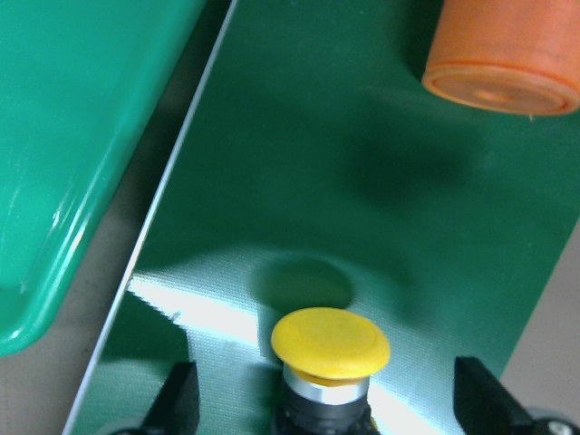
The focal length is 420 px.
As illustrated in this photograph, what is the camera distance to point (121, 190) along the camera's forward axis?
195mm

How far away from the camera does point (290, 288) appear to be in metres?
0.149

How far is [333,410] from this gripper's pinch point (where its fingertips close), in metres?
0.022

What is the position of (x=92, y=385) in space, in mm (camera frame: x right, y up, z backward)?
(-67, -57, -142)

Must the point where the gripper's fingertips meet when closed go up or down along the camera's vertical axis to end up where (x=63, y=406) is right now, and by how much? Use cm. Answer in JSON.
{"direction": "down", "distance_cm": 3.6}

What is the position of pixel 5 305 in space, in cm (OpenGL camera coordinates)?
(-12.5, -3.8, -18.3)

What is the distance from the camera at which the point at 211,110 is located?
13.2cm

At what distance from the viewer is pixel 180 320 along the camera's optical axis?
14.4 centimetres

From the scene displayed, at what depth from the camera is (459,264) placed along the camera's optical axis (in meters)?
0.159

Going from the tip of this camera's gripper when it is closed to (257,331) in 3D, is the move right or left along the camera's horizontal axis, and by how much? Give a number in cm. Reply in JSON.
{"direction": "left", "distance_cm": 2.4}

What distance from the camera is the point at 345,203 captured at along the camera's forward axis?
0.147 m

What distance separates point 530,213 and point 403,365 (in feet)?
0.250

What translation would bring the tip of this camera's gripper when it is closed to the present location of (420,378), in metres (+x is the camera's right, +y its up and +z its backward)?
(0.039, -0.006, -0.006)

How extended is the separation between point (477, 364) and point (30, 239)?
189 millimetres

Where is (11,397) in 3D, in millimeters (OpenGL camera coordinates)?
(-136, -87, -202)

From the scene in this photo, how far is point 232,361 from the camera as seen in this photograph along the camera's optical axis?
15.0 cm

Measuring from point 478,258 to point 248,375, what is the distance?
0.096m

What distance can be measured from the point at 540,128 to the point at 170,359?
157 mm

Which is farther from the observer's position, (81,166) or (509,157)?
(81,166)

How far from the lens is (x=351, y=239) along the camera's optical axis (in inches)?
5.91

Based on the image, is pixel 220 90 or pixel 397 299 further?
pixel 397 299

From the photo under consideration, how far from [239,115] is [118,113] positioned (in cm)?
6.2

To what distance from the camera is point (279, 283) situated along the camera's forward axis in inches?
5.83

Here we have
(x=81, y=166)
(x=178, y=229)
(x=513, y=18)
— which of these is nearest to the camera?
(x=513, y=18)

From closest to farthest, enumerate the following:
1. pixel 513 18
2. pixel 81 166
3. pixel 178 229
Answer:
1. pixel 513 18
2. pixel 178 229
3. pixel 81 166

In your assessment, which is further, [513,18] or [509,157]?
[509,157]
